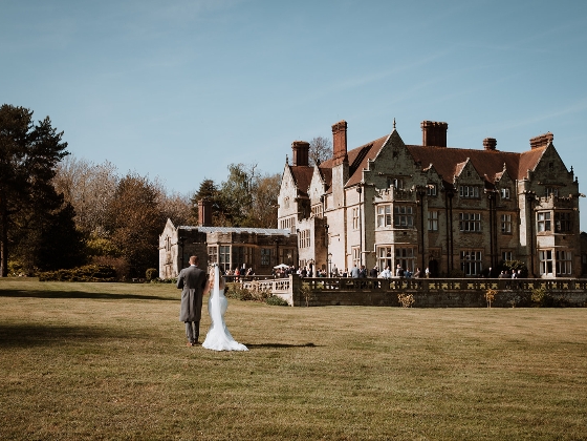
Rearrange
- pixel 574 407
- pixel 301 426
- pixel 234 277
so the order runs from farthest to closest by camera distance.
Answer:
pixel 234 277, pixel 574 407, pixel 301 426

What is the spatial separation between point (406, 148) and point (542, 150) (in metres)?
10.7

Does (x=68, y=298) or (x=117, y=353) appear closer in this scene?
(x=117, y=353)

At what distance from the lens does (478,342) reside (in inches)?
643

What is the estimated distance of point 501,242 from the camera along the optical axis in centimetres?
4631

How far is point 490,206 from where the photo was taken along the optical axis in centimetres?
4626

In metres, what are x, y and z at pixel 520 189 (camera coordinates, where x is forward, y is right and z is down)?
(46.77, 15.22, -2.07)

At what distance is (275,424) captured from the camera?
8791 mm

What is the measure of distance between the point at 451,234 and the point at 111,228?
33.2 m

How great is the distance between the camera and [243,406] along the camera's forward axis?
31.1ft

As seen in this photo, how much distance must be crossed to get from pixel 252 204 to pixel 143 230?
19.7 m

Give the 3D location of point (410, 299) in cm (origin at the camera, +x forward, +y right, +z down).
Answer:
(3081, 516, 349)

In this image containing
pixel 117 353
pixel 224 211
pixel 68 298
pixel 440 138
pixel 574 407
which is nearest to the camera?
pixel 574 407

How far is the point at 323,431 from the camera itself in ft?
28.4

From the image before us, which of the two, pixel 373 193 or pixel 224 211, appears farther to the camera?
pixel 224 211

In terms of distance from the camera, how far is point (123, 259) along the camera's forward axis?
54.6 meters

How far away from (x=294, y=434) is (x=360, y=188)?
34.7 meters

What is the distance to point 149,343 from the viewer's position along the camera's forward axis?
13.9 meters

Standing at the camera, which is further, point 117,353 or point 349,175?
point 349,175

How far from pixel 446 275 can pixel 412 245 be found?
3.63 metres

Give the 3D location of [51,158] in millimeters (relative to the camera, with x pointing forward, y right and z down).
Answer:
(49280, -16967, -4380)

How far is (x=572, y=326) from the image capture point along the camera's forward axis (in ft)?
72.0

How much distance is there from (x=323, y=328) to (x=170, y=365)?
731cm
